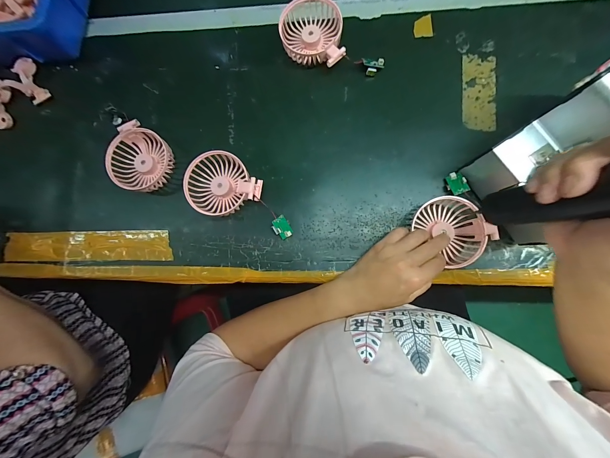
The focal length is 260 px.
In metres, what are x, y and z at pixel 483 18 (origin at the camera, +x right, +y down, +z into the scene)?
(0.257, -0.303, 0.369)

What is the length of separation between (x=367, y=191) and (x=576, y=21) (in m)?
0.374

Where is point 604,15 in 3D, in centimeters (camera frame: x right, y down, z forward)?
(41.4, -29.5, 35.5)

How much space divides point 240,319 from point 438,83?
0.431 meters

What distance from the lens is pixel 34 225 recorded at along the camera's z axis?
419 millimetres

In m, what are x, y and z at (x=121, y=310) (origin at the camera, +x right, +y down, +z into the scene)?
(-0.363, 0.162, 0.508)

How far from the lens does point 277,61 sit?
15.53 inches

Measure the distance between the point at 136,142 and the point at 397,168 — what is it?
15.31 inches

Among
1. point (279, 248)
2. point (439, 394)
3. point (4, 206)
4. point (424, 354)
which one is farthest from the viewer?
point (4, 206)

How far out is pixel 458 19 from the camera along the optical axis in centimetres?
37.3

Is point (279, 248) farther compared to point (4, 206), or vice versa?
point (4, 206)

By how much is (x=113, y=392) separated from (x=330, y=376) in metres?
0.463

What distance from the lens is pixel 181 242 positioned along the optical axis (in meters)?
0.380

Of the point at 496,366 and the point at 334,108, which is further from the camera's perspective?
the point at 334,108

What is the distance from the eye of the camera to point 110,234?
392 mm

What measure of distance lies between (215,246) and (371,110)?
300 mm

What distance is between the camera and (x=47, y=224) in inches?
16.61

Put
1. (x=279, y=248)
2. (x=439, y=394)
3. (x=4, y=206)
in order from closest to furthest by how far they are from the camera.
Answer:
(x=439, y=394) → (x=279, y=248) → (x=4, y=206)

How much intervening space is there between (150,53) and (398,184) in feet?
1.444

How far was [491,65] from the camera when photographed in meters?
0.363

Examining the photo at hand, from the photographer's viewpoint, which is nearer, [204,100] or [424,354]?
[424,354]

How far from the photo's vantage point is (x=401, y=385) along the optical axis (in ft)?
0.729

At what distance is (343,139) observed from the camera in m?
0.374
